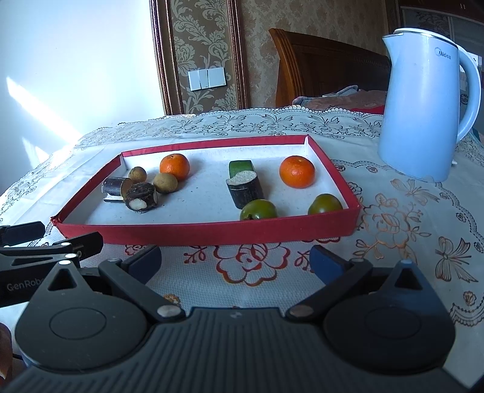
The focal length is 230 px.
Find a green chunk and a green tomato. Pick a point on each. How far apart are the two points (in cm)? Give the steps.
Green chunk: at (236, 167), depth ~ 26.6 cm
Green tomato: at (257, 209), depth ~ 19.5 cm
Difference across the image ~ 4.8 cm
Depth difference = 26.6 - 19.5 = 7.1 cm
Distance = sqrt(difference across the image**2 + depth difference**2) = sqrt(4.8**2 + 7.1**2) = 8.6 cm
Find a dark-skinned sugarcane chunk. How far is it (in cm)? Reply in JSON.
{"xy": [142, 197], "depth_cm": 24.5}
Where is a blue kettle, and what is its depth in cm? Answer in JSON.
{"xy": [422, 130], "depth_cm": 23.6}
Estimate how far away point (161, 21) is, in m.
0.684
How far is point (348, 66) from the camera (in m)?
1.335
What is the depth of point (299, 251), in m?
0.188
